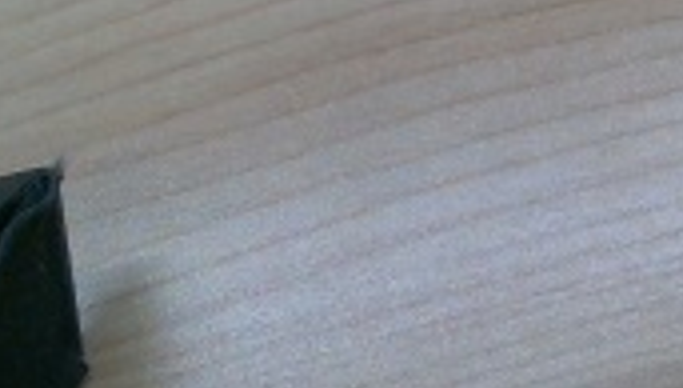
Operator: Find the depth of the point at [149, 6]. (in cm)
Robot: The point at [149, 6] appears at a camera distance of 12.0 cm.
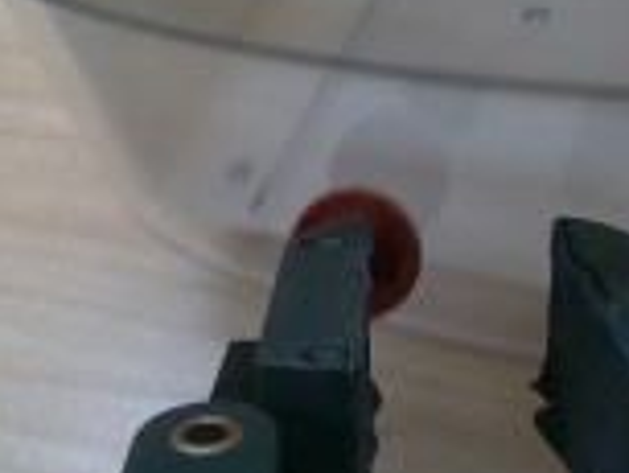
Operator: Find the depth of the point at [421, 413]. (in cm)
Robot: The point at [421, 413] appears at a camera distance of 16.2 cm.
